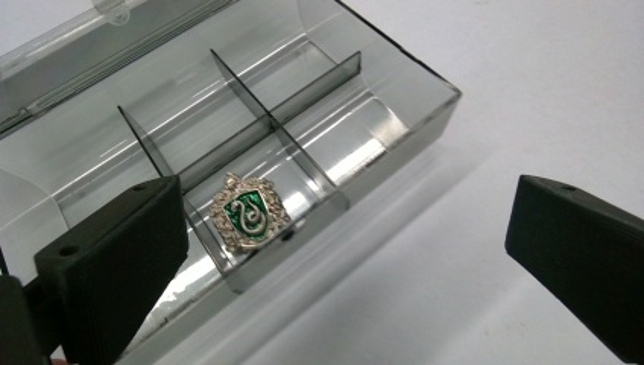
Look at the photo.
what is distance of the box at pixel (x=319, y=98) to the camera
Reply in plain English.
It's roughly 19.0 centimetres from the lens.
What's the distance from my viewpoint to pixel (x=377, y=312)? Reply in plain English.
Roughly 14.8 centimetres.
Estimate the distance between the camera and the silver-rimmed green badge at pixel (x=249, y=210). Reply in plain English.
About 16.5 centimetres.
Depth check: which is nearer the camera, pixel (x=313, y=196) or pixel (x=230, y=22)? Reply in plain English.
It's pixel (x=313, y=196).
